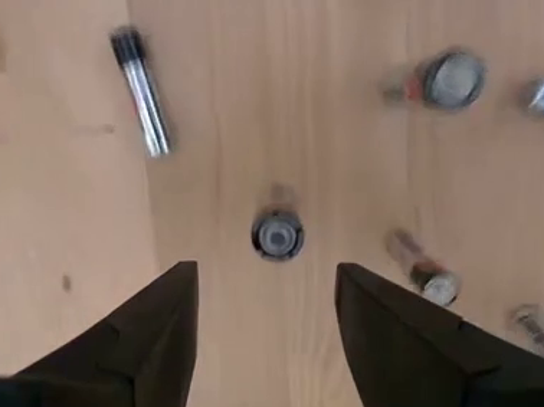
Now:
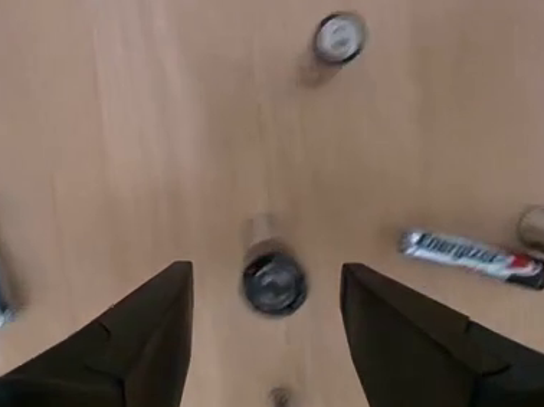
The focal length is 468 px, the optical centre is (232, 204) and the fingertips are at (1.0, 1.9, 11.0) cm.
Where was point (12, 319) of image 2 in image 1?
[170, 151]
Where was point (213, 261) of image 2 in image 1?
[351, 109]
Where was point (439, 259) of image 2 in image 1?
out of view
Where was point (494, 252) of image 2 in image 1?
out of view
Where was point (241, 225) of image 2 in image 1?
[379, 76]
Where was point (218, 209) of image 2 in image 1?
[360, 60]
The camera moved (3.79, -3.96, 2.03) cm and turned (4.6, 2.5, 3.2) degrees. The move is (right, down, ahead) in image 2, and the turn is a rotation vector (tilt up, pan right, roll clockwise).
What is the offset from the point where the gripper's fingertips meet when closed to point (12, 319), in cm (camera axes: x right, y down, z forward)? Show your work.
Match in image 1: (170, 151)
Lens distortion: small
Without the rotation = (170, 151) rotated by (-4.6, -2.5, -3.2) degrees = (148, 193)
Shift in x = 148 - 12 = 136 px
Pixels from centre = 148 - 232 = -84 px
Depth = (focal length * move right - pixels from centre * move ahead) / shift = (468 * 3.79 - (-84) * 2.03) / 136 = (1773.72 - (-170.52)) / 136 = 1944.24 / 136 = 14.3 cm
Right of the camera = (x - centre x) * depth / focal length = (12 - 232) * 14.3 / 468 = -6.7 cm
Down from the camera = (y - centre y) * depth / focal length = (319 - 204) * 14.3 / 468 = 3.5 cm
Offset = (right, down, depth) - fingertips = (-6.7, 3.5, 14.3) - (1.0, 1.9, 11.0) = (-7.7, 1.6, 3.3) cm
Is that point where the fingertips would close? no
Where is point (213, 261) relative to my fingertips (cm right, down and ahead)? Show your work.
Match in image 1: (351, 109)
Lens distortion: small
Without the rotation = (351, 109) rotated by (-4.6, -2.5, -3.2) degrees = (324, 143)
Shift in y = 143 - 261 = -118 px
Pixels from centre = 143 - 204 = -61 px
Depth = (focal length * move down - pixels from centre * move ahead) / shift = (468 * (-3.96) - (-61) * 2.03) / (-118) = (-1853.28 - (-123.83)) / (-118) = -1729.45 / (-118) = 14.7 cm
Right of the camera = (x - centre x) * depth / focal length = (213 - 232) * 14.7 / 468 = -0.6 cm
Down from the camera = (y - centre y) * depth / focal length = (261 - 204) * 14.7 / 468 = 1.8 cm
Offset = (right, down, depth) - fingertips = (-0.6, 1.8, 14.7) - (1.0, 1.9, 11.0) = (-1.6, -0.1, 3.7) cm
Is that point where the fingertips would close? no
